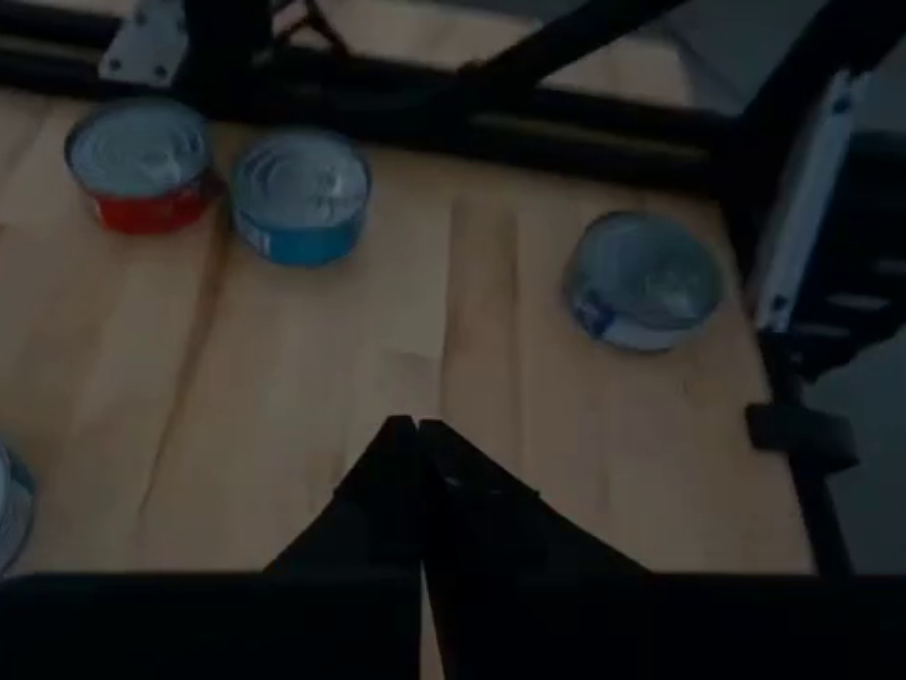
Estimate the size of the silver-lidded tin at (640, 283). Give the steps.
Physical size ~ 8.0 cm
Opposite edges: (576, 251), (706, 316)
Apparent size = sqrt((706 - 576)**2 + (316 - 251)**2) = 145 px
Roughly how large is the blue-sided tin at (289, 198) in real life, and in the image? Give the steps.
Physical size ~ 7.9 cm
Opposite edges: (231, 198), (369, 198)
Apparent size = 369 - 231 = 138 px
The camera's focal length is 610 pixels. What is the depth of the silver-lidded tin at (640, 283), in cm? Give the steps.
Depth = focal length * physical size / apparent size = 610 * 8.0 / 145 = 33.7 cm
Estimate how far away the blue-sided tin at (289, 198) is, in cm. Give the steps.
Depth = focal length * physical size / apparent size = 610 * 7.9 / 138 = 34.9 cm
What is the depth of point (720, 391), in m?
0.351
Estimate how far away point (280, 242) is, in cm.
34.9
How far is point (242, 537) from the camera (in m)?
0.282
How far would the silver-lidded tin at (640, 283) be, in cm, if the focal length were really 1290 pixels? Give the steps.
Depth = focal length * physical size / apparent size = 1290 * 8.0 / 145 = 71.2 cm
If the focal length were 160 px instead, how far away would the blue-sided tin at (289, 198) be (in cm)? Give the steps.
Depth = focal length * physical size / apparent size = 160 * 7.9 / 138 = 9.2 cm
